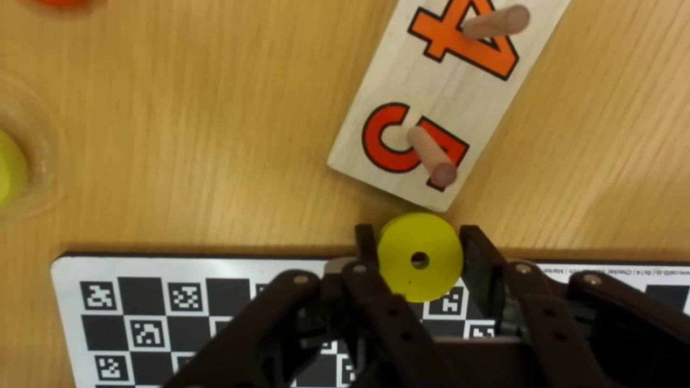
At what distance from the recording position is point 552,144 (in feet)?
0.540

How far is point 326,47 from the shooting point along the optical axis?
0.496 feet

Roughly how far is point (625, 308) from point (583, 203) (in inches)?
3.09

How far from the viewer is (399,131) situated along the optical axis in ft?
0.495

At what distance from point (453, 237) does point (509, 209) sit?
0.106ft

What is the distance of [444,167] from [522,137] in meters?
0.080

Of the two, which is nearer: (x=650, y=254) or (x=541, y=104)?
(x=541, y=104)

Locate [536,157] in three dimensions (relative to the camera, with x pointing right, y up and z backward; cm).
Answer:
(8.0, 1.7, -16.6)

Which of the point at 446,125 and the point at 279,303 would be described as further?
the point at 446,125

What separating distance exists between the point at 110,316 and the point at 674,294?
26.0 cm

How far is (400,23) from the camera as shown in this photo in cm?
13.8

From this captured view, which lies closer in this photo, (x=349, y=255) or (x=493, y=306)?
(x=493, y=306)

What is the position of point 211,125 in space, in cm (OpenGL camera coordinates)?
(-5.5, 2.9, -16.2)

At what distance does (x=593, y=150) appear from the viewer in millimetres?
165

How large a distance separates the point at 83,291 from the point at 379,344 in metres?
0.159

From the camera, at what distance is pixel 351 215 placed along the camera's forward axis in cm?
17.6

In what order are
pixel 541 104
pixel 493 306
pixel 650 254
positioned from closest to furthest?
pixel 493 306 → pixel 541 104 → pixel 650 254

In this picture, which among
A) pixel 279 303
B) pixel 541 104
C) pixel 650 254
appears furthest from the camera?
pixel 650 254

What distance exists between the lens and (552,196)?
6.79 inches

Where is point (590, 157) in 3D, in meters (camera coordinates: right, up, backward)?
(0.102, 0.017, -0.166)

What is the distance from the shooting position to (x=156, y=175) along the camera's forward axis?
6.67 inches

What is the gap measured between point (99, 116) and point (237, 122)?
56 mm

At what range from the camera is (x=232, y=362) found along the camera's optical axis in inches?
3.38
